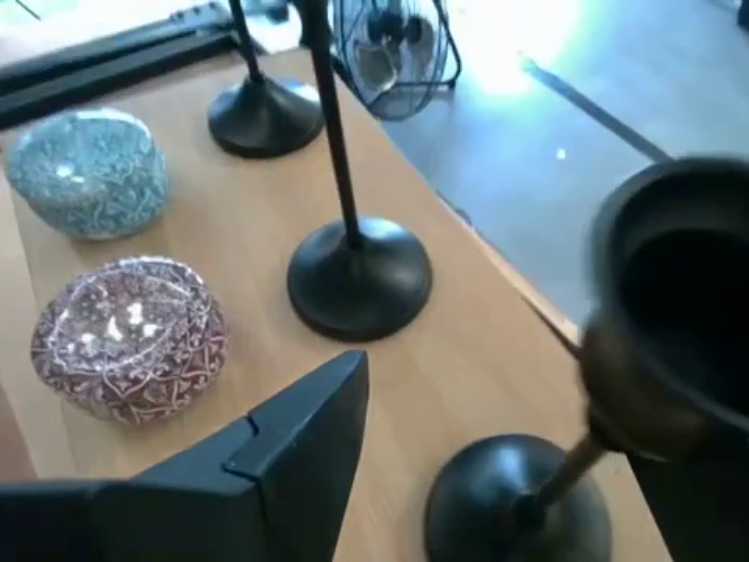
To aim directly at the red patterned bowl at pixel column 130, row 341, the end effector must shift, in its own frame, down.
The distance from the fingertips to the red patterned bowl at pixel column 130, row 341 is 0.143 m.
